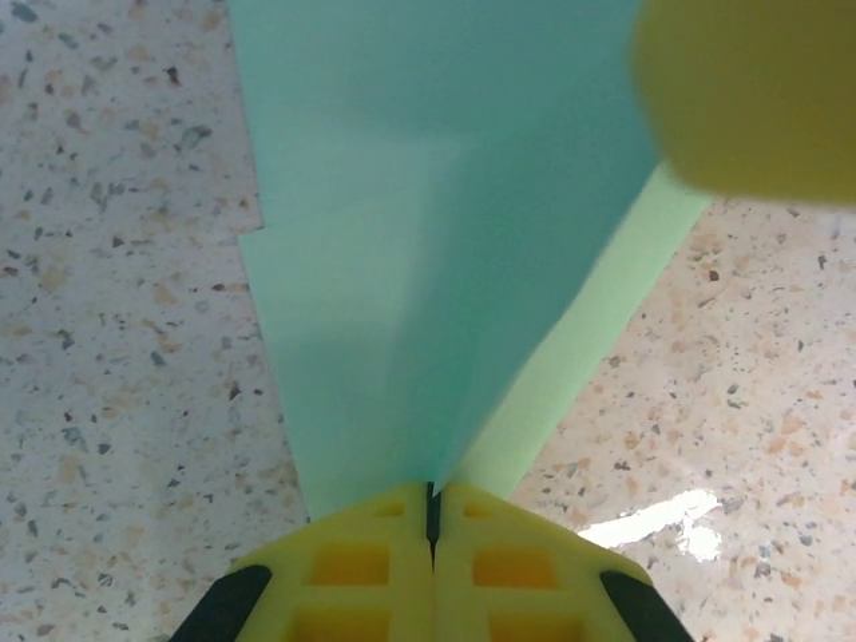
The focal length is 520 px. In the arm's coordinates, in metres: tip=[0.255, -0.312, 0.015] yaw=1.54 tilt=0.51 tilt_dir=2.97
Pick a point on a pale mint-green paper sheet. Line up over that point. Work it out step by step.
Pale mint-green paper sheet: pixel (428, 201)
Where the gripper would land: (433, 503)
Offset right in the picture ≈ -0.001 m
Offset up in the picture ≈ 0.057 m
Picture right, in the arm's axes = (cos(yaw), sin(yaw)) = (cos(1.54), sin(1.54)) = (0.031, 1.000)
Picture up, in the arm's axes = (-sin(yaw), cos(yaw)) = (-1.000, 0.031)
Move = offset right × picture right + offset up × picture up = -0.001 × (0.031, 1.000) + 0.057 × (-1.000, 0.031) = (-0.057, 0.001) m
Goal = tip + move = (0.255, -0.312) + (-0.057, 0.001) = (0.198, -0.311) m
Distance to move = √((-0.057)² + 0.001²) = 0.057 m
Lined up before the move (within 0.02 m)? 0.057 ≥ 0.02, so no
